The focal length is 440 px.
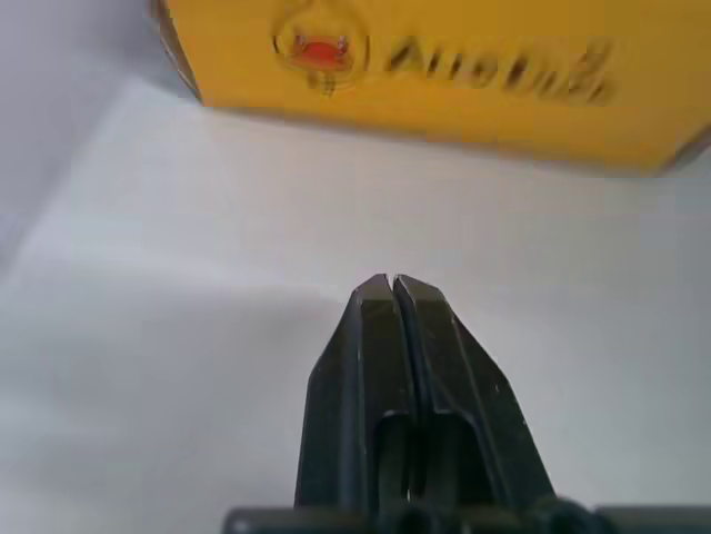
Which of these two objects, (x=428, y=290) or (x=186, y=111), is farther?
(x=186, y=111)

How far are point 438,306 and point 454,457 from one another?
0.085ft

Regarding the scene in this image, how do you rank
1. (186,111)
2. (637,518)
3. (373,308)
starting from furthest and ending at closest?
(186,111), (373,308), (637,518)

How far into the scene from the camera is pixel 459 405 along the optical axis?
6.1 centimetres

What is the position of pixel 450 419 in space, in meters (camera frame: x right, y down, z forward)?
(0.013, 0.021, 0.060)

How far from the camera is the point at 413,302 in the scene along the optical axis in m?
0.078

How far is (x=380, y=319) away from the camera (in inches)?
2.88

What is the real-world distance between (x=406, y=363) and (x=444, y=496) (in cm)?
2.1

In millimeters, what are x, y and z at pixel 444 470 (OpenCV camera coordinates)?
(13, 30, 64)

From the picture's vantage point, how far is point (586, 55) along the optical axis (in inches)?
4.93

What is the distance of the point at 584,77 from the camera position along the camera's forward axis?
0.435 feet

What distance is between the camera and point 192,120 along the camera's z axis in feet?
0.524

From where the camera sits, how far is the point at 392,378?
0.064 m

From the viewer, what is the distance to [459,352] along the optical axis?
0.230ft

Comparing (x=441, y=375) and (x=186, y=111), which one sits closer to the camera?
(x=441, y=375)

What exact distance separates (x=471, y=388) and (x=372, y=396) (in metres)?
0.015

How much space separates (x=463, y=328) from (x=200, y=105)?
0.134m

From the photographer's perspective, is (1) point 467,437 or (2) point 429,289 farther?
(2) point 429,289

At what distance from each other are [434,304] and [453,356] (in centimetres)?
1.2

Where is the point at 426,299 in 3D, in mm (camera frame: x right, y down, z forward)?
(13, 6, 79)

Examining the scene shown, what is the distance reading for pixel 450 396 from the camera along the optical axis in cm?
6.2

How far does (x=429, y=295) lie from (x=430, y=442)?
27 mm

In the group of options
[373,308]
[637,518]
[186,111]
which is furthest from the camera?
[186,111]
